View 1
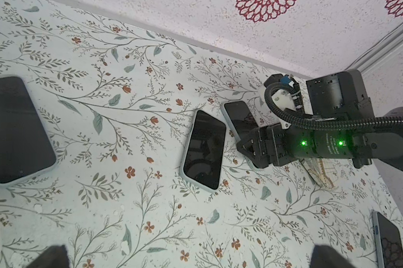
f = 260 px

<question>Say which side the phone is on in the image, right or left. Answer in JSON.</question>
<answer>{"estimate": "left"}</answer>
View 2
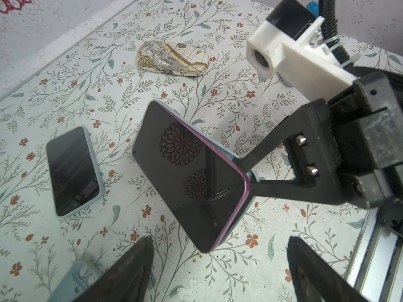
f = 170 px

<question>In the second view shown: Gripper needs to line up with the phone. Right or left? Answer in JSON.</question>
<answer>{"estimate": "left"}</answer>
